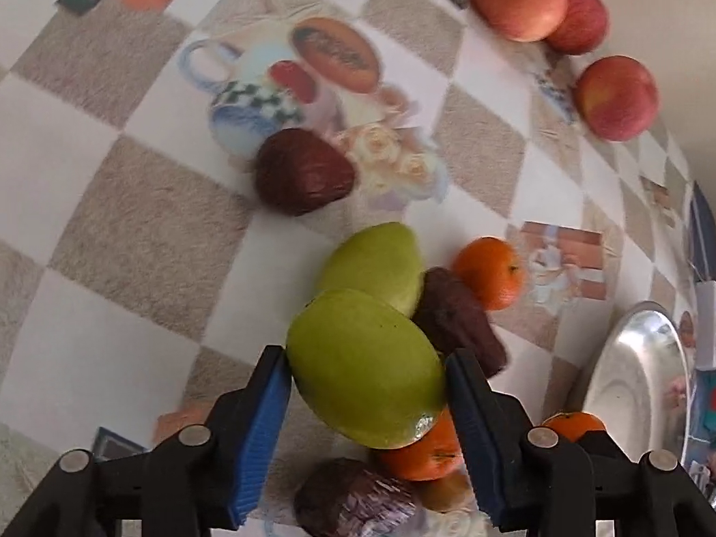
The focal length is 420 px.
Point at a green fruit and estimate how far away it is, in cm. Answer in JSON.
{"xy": [369, 373], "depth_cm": 10.1}
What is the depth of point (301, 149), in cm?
15.0
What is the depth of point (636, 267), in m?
0.303
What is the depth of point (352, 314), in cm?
10.7
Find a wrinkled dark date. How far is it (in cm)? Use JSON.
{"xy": [301, 173], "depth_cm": 14.9}
